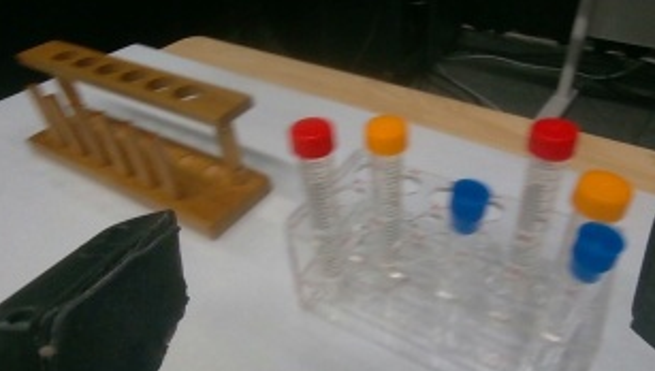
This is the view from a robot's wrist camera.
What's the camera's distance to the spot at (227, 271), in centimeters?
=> 32cm
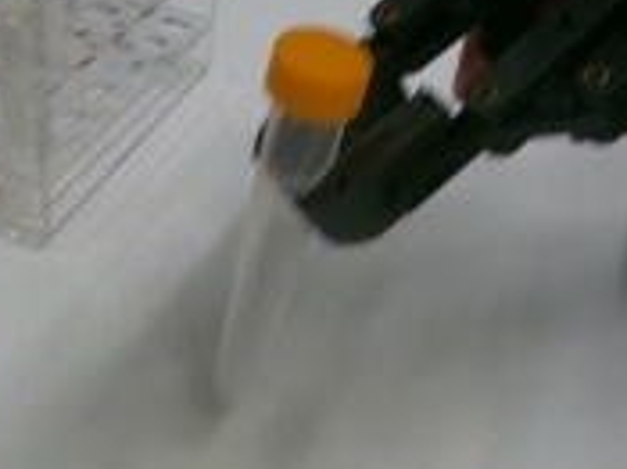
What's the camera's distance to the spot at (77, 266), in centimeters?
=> 29cm
